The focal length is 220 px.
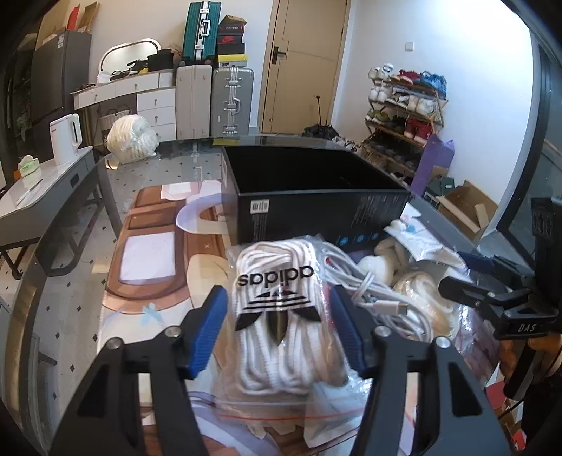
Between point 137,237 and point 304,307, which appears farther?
point 137,237

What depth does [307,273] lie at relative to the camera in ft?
0.408

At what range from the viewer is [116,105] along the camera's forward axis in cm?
127.1

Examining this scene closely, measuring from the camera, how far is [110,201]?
414 mm

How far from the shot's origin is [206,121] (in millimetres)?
1596

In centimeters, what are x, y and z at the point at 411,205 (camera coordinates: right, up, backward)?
(24.6, 5.2, -34.8)

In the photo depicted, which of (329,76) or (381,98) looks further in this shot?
(329,76)

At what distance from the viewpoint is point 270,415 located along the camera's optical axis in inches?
3.72

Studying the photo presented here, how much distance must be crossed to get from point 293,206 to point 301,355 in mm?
98

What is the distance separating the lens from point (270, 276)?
0.124 metres

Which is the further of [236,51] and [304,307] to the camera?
[236,51]

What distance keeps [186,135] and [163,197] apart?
1.707 m

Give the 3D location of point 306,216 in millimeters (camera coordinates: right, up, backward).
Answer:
(20, 13, -162)

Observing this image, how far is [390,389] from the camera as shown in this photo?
0.045 metres

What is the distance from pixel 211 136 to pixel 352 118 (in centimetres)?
156.2

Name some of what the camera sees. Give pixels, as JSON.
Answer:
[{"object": "open black box", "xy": [309, 189]}]

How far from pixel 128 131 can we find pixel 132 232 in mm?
273

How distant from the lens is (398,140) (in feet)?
4.999
